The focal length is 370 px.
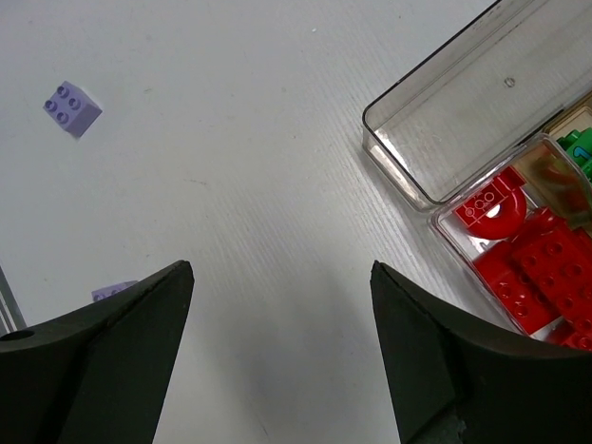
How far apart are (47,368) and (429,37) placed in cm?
31.9

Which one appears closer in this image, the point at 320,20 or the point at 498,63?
the point at 498,63

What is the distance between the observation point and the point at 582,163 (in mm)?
234

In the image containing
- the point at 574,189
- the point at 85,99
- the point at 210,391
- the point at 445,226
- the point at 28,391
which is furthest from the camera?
the point at 85,99

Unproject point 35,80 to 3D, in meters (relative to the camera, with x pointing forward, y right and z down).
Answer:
(0.347, -0.244, -0.132)

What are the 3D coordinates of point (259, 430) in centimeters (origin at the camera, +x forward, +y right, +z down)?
(29.1, -2.9, 16.6)

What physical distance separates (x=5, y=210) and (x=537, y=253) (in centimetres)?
43.6

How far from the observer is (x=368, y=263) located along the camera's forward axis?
28.6 cm

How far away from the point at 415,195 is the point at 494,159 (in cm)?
6.4

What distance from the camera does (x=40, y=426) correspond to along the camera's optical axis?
0.07 metres

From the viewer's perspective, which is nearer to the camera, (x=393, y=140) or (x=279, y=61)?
(x=393, y=140)

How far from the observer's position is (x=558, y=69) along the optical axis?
272 millimetres

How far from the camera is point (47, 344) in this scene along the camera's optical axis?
66 millimetres

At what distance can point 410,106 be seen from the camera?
288mm

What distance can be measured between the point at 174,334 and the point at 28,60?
1.178ft

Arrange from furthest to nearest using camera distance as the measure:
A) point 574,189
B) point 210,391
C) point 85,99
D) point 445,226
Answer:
point 85,99
point 210,391
point 445,226
point 574,189

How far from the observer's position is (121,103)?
33.1 cm

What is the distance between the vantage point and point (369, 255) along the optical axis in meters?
0.29

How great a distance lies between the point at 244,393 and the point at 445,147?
248 mm

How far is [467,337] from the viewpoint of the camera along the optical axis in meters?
0.08

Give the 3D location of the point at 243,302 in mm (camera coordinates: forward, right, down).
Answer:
(300, -42, 65)

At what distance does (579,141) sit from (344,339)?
209 mm

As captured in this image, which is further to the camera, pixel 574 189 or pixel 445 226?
pixel 445 226
